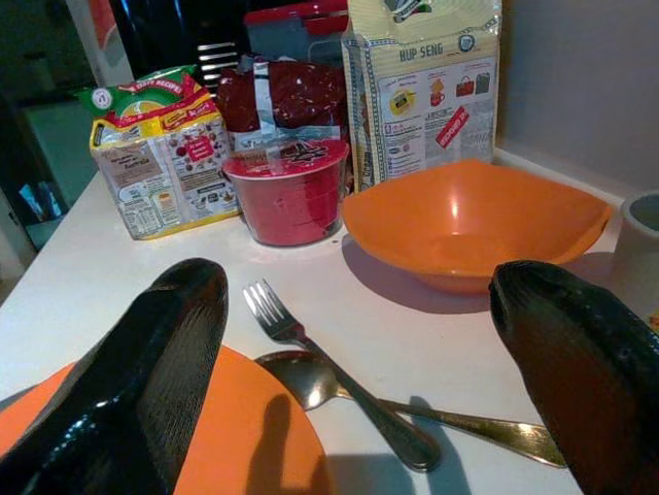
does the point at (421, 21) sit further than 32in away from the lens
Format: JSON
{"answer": false}
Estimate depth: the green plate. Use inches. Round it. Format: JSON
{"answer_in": null}
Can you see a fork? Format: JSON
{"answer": true}
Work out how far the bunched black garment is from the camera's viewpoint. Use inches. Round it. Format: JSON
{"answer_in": null}
